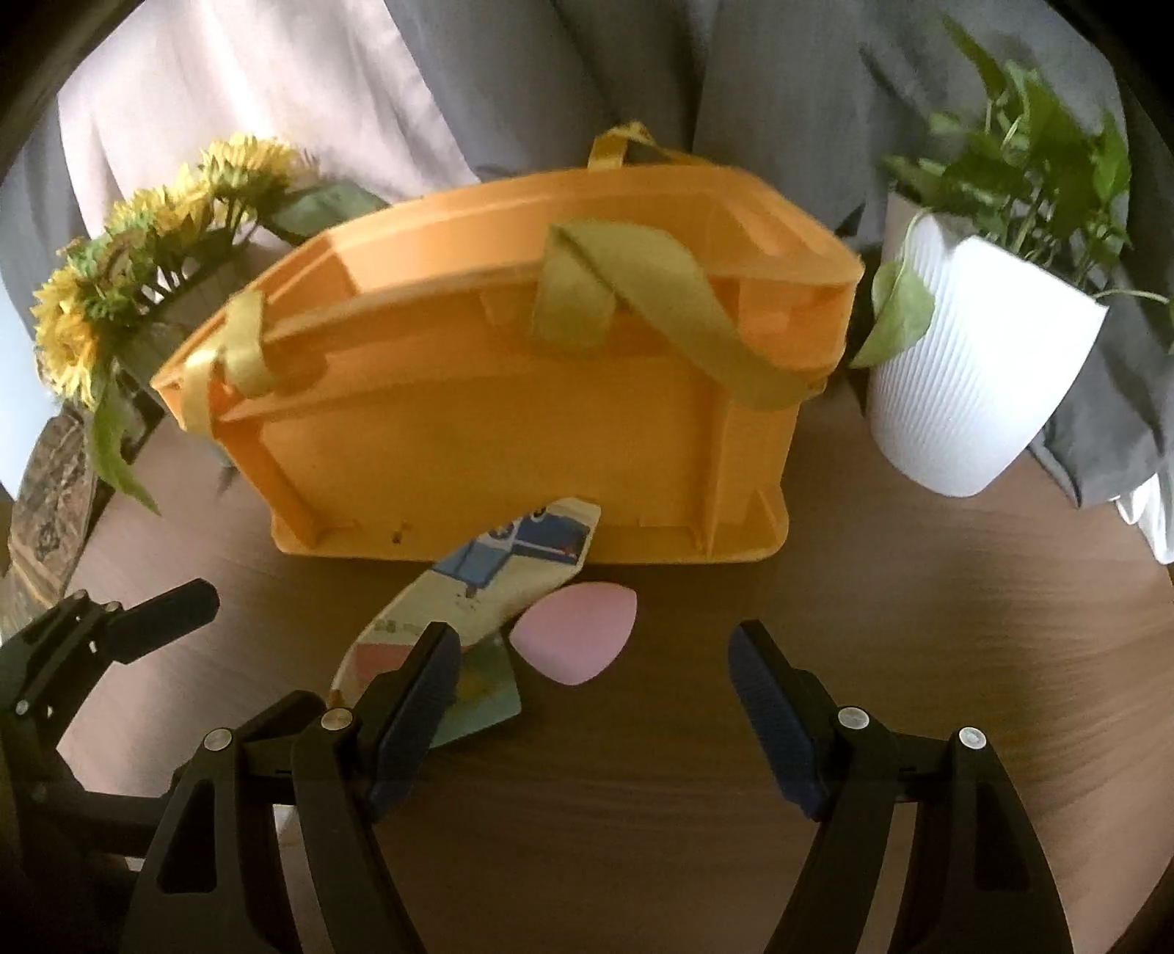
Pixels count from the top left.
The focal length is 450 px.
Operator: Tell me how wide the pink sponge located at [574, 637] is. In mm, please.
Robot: Looks like 45 mm.
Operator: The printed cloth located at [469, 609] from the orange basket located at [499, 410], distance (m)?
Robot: The distance is about 0.075 m.
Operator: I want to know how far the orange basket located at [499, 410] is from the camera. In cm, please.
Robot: Roughly 14.9 cm from the viewpoint.
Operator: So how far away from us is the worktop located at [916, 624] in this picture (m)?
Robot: Roughly 0.169 m.
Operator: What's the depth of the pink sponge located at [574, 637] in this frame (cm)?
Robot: Maybe 16.0 cm.
